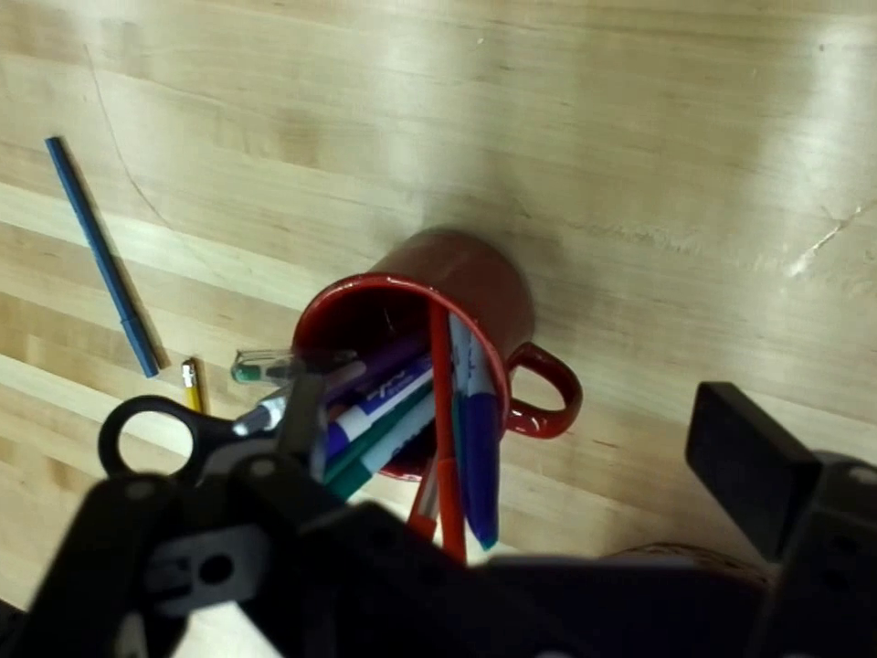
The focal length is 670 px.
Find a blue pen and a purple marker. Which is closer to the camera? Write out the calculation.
Blue pen: pixel (134, 330), depth ≈ 40.8 cm
Purple marker: pixel (390, 394), depth ≈ 27.2 cm
Compare the depths: 27.2 < 40.8
Answer: purple marker
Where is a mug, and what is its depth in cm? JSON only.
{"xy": [447, 268], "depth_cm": 26.6}
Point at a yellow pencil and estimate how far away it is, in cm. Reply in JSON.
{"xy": [191, 362], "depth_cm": 41.0}
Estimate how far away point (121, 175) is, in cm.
37.4
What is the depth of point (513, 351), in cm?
28.0
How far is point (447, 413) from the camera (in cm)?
25.8
